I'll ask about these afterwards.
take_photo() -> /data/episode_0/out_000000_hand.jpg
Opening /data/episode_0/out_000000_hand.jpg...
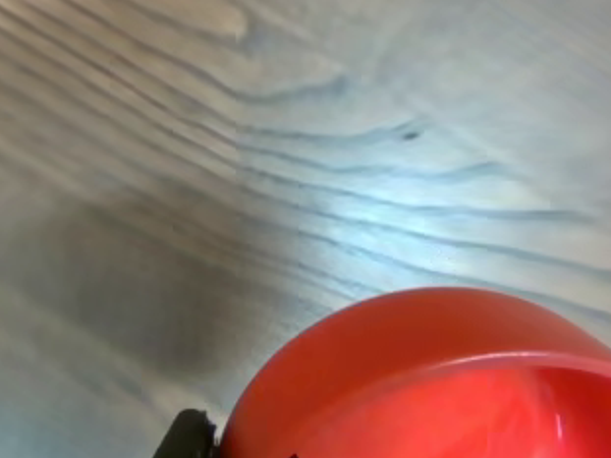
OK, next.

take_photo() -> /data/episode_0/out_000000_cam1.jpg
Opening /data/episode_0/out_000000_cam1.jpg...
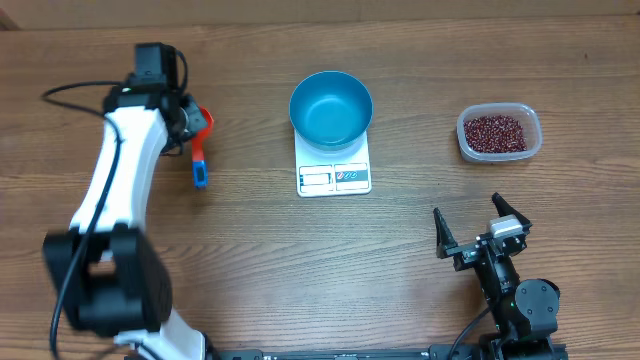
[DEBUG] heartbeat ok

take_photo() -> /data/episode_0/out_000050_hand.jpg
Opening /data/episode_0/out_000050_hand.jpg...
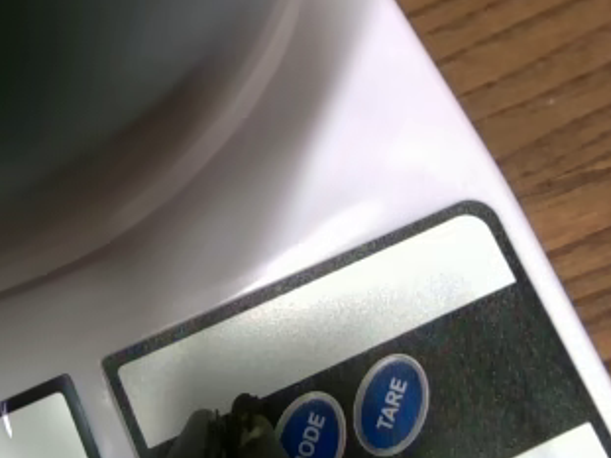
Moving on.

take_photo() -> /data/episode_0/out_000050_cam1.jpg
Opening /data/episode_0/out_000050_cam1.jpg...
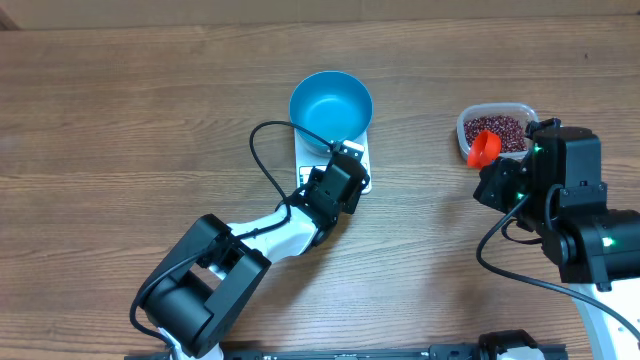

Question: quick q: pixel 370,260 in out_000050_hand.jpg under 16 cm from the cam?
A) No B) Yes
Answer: B)

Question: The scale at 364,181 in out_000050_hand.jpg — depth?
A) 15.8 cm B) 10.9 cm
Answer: B)

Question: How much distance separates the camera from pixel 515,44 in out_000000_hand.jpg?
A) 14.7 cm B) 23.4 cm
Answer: B)

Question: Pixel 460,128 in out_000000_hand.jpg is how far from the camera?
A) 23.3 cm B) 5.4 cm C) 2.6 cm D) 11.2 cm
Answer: A)

